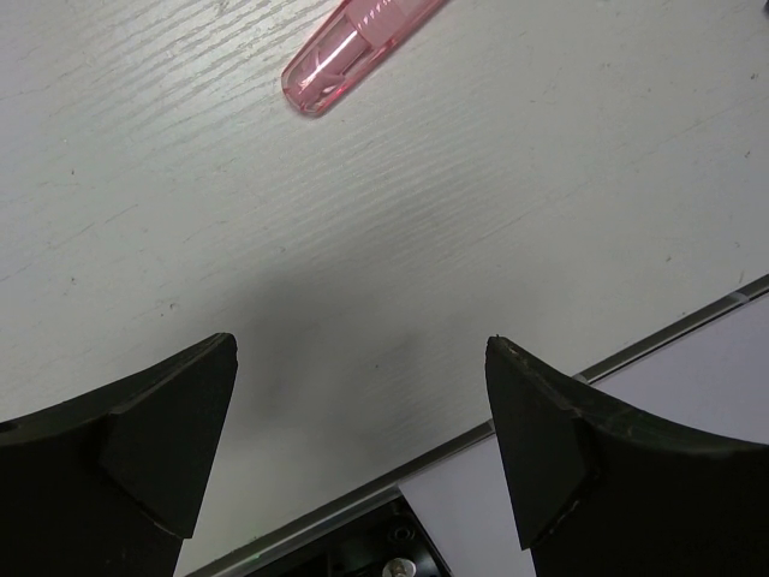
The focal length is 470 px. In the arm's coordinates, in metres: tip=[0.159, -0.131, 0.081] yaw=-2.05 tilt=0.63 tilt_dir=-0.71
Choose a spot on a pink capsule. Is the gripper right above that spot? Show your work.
Pink capsule: at (361, 48)
Where the gripper would land: (339, 287)
Gap right in the picture ≈ 0.009 m
Gap up in the picture ≈ 0.098 m
Picture right, in the arm's axes = (cos(yaw), sin(yaw)) = (cos(-2.05), sin(-2.05)) = (-0.461, -0.887)
Picture up, in the arm's axes = (-sin(yaw), cos(yaw)) = (0.887, -0.461)
Move = gap right × picture right + gap up × picture up = 0.009 × (-0.461, -0.887) + 0.098 × (0.887, -0.461) = (0.083, -0.053) m
Goal = tip + move = (0.159, -0.131) + (0.083, -0.053) = (0.242, -0.184) m
Length of the move = √(0.083² + (-0.053)²) = 0.098 m
Lined up (within 0.02 m)? 0.098 ≥ 0.02, so no
